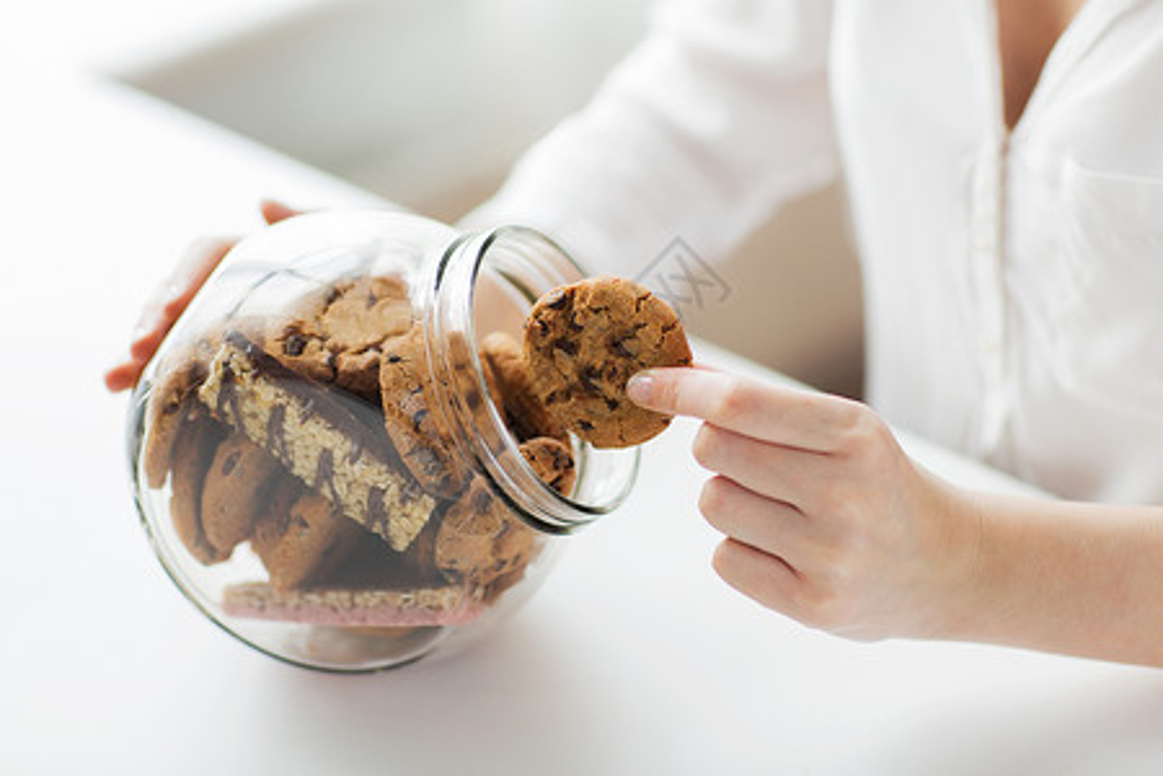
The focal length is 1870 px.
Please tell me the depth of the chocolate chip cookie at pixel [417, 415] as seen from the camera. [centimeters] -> Approx. 69.8 centimeters
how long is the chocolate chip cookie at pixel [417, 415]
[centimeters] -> Approx. 6.2 centimeters
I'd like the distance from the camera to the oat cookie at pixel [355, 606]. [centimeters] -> Approx. 74.0 centimeters
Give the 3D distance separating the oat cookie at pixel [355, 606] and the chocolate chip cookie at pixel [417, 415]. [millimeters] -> Approx. 91 millimeters
